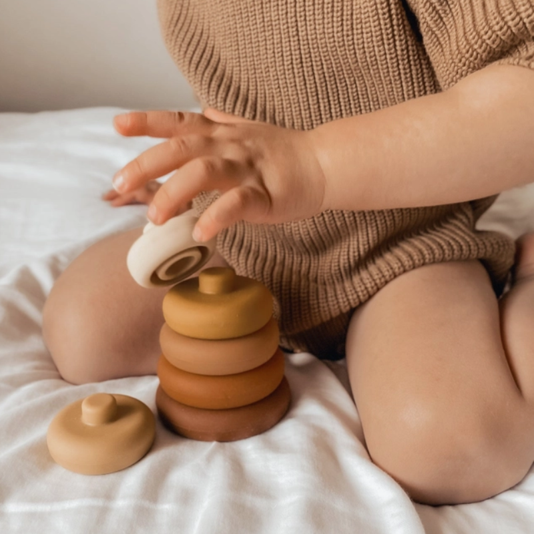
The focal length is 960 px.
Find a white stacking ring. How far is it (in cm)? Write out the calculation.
Position in the image: (167, 252)
Edge pixels: (130, 272), (214, 237)
Apparent span = √((214 - 130)² + (272 - 237)²) = 91 px
Physical span ≈ 5.7 cm
Distance = focal length · physical span / apparent span = 960 · 5.7 / 91 = 60.1 cm
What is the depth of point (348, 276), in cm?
71.3
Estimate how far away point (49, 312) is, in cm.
73.8
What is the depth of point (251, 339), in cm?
62.5
